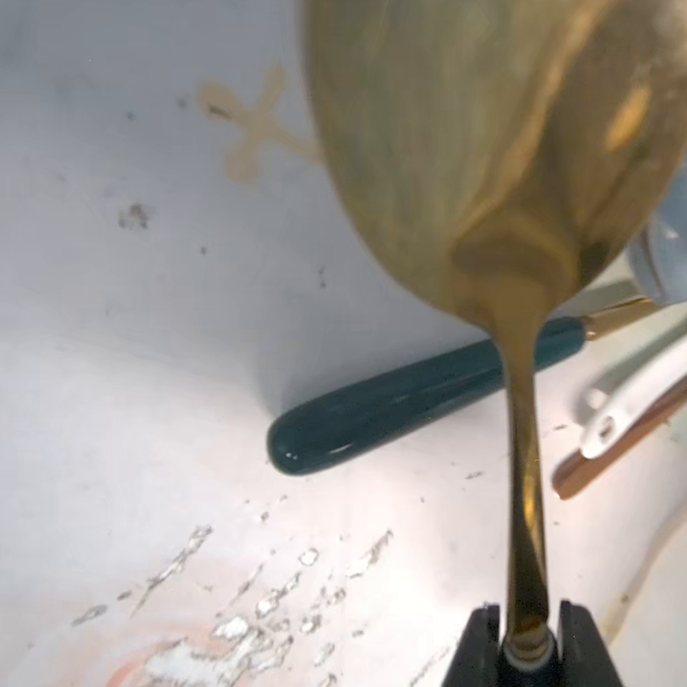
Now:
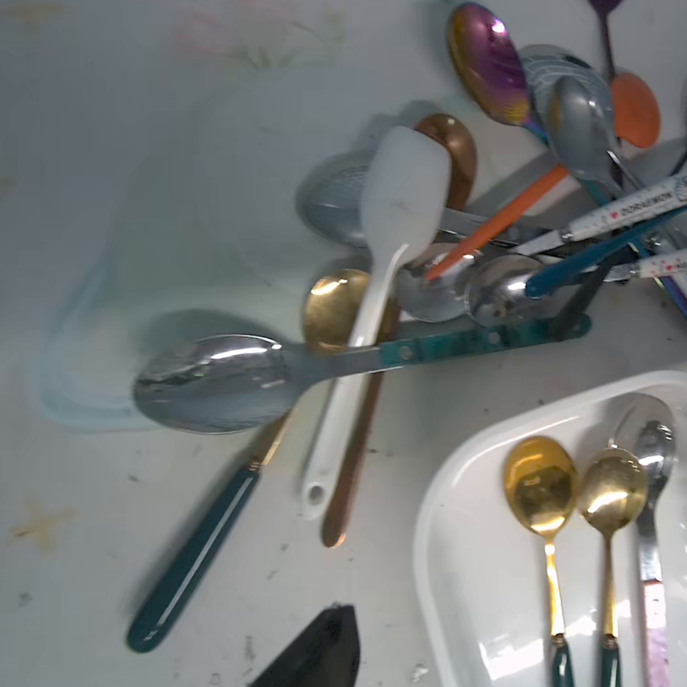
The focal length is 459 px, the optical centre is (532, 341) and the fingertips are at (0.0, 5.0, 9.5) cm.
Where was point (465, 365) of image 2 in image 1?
out of view
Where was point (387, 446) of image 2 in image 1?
[680, 428]
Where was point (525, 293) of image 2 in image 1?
out of view
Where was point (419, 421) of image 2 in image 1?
out of view
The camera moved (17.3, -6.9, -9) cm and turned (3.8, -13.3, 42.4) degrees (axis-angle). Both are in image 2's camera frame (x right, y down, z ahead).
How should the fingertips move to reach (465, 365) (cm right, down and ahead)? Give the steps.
Match in image 1: out of view, so can't triangulate
Depth by eye: about 25.0 cm
Right of the camera = (x - centre x) * depth / focal length = (465 - 532) * 25.0 / 459 = -3.6 cm
Down from the camera = (y - centre y) * depth / focal length = (365 - 341) * 25.0 / 459 = 1.3 cm
From the fingertips = (right, down, depth) - fingertips = (-3.6, 1.3, 25.0) - (0.0, 5.0, 9.5) = (-3.6, -3.7, 15.5) cm
Between the fingers? no
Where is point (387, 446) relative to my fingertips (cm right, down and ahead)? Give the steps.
Match in image 1: (680, 428)
Lens distortion: small
With the camera's turn undone = (680, 428) rotated by (-3.8, 13.3, -42.4) degrees = (837, 289)
Parallax in x = 837 - 387 = 450 px
Pixels from centre = 837 - 532 = 305 px
Depth = (focal length * move right - pixels from centre * move ahead) / parallax = (459 * 17.3 - 305 * (-9)) / 450 = (7940.7 - (-2745)) / 450 = 10685.7 / 450 = 23.7 cm
Right of the camera: about -7.5 cm
Down from the camera: about 5.1 cm
From the fingertips = (right, down, depth) - fingertips = (-7.5, 5.1, 23.7) - (0.0, 5.0, 9.5) = (-7.5, 0.1, 14.2) cm
Between the fingers? no
